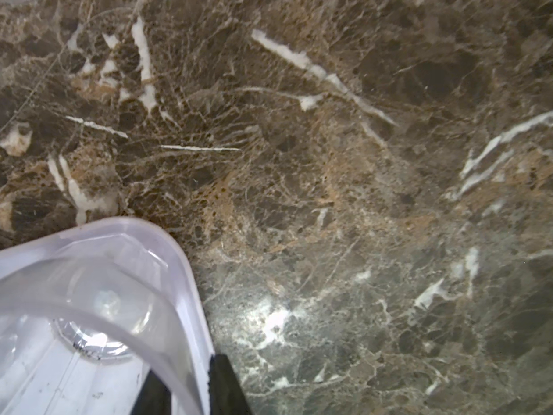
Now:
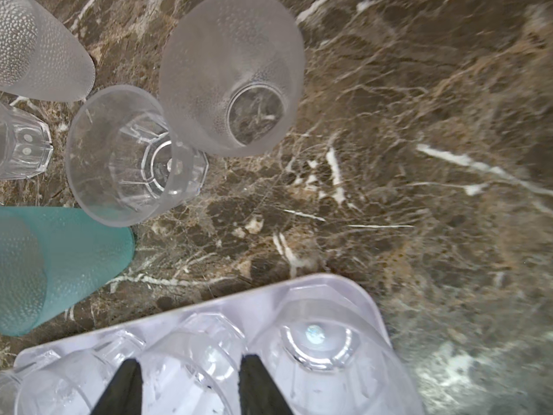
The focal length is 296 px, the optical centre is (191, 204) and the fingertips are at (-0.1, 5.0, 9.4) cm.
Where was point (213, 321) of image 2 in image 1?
out of view
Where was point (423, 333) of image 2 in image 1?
[242, 289]
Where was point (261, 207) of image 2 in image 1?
[27, 109]
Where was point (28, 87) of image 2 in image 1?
out of view
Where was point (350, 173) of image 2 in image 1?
[165, 63]
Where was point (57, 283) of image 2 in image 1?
out of view
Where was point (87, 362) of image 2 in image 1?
out of view
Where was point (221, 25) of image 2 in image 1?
out of view
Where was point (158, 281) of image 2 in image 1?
out of view
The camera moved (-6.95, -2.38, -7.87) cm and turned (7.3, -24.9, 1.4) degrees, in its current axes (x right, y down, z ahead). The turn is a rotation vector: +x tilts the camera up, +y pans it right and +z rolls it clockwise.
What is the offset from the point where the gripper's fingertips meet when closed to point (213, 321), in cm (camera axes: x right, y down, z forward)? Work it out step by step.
Same point in image 1: out of view, so can't triangulate
Depth: about 25.5 cm
Right of the camera: about 1.9 cm
Down from the camera: about 9.4 cm
From the fingertips = (right, down, depth) - fingertips = (1.9, 9.4, 25.5) - (-0.1, 5.0, 9.4) = (2.0, 4.4, 16.1) cm
Would the fingertips close on that exact spot? no
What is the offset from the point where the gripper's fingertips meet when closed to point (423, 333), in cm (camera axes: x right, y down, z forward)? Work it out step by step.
Same point in image 1: (242, 289)
Lens distortion: small, but non-square pixels can throw off triangulation
Depth: about 20.6 cm
Right of the camera: about 16.2 cm
Down from the camera: about 8.4 cm
From the fingertips = (right, down, depth) - fingertips = (16.2, 8.4, 20.6) - (-0.1, 5.0, 9.4) = (16.3, 3.4, 11.2) cm
Would the fingertips close on that exact spot? no
